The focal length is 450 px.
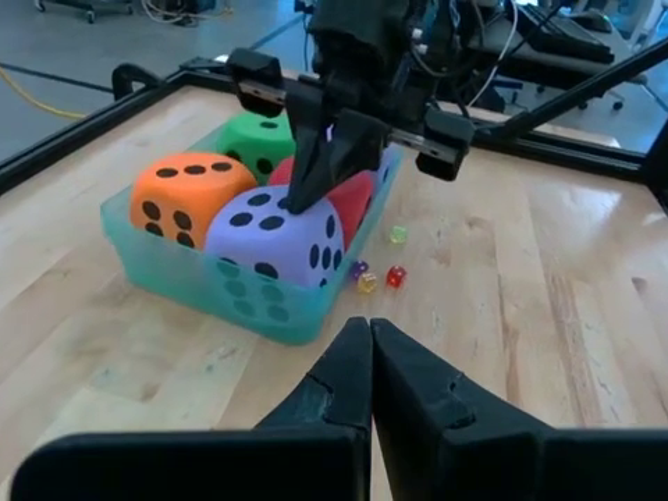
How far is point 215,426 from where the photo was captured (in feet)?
0.922

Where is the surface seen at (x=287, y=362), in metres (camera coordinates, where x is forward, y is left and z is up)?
(0.327, 0.034, -0.082)

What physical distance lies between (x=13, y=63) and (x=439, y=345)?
3625 millimetres

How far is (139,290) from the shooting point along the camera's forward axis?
0.363 metres

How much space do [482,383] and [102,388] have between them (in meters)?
0.266

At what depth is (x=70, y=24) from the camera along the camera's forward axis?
12.182ft

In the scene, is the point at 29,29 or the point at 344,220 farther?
the point at 29,29

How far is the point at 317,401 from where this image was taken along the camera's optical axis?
6.6 centimetres

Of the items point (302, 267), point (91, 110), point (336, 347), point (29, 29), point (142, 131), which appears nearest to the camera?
point (336, 347)

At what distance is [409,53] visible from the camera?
0.331 meters

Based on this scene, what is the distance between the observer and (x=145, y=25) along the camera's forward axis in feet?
12.975

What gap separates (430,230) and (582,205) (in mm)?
237

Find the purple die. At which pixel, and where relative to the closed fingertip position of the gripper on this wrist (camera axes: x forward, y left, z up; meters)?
(281,238), offset (0.193, 0.043, 0.028)

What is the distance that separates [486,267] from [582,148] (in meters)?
0.372

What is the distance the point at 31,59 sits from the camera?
300.8 centimetres

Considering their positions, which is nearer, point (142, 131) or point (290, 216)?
point (290, 216)

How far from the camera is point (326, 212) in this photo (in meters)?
0.331

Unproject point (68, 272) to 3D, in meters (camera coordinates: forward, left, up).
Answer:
(0.367, 0.219, -0.018)
